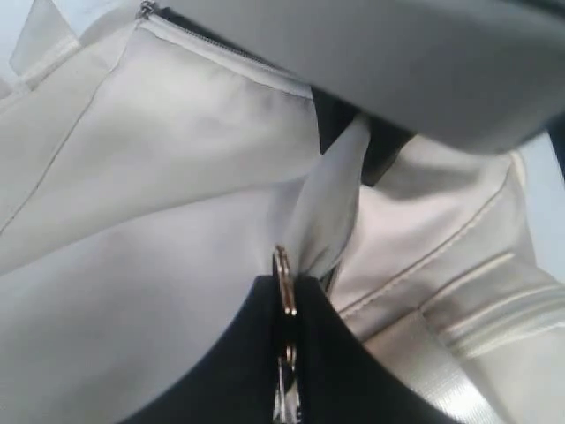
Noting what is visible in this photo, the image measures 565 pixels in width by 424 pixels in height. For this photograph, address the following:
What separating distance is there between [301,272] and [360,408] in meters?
0.08

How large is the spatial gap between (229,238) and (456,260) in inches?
3.78

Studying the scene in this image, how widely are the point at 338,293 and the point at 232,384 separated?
11.6 cm

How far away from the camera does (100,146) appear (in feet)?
0.79

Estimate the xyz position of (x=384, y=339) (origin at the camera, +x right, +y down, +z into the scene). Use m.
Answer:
(0.040, 0.057, 0.168)

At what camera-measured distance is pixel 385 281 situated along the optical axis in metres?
0.18

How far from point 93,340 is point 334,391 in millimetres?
149

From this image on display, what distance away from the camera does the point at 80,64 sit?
10.33 inches

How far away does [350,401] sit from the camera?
6.5 cm

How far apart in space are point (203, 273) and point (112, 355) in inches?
1.91

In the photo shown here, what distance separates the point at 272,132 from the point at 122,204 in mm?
83

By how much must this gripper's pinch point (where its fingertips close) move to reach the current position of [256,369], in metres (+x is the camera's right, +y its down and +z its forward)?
(-0.006, -0.001, -0.044)

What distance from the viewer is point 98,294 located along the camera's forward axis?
0.19 meters

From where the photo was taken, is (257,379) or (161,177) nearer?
(257,379)

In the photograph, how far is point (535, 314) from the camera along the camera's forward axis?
163mm

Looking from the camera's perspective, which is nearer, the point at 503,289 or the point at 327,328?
the point at 327,328

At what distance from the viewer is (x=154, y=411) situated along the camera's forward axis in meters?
0.06

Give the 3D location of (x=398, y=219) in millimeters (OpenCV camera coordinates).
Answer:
(50, 11, 184)

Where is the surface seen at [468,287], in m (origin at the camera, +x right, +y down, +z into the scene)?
(0.075, 0.038, 0.174)

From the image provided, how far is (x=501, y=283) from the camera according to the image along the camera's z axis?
173 mm

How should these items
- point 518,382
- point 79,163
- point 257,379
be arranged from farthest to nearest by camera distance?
point 79,163 → point 518,382 → point 257,379

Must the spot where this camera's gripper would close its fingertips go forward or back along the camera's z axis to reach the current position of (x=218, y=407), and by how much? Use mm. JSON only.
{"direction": "back", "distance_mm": 57}

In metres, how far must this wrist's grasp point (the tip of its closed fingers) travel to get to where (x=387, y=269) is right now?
0.08

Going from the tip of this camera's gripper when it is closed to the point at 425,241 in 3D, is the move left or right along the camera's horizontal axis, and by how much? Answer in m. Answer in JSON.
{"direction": "right", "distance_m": 0.059}

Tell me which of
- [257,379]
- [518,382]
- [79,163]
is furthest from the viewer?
[79,163]

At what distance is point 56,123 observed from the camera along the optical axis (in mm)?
253

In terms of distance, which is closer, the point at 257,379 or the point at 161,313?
the point at 257,379
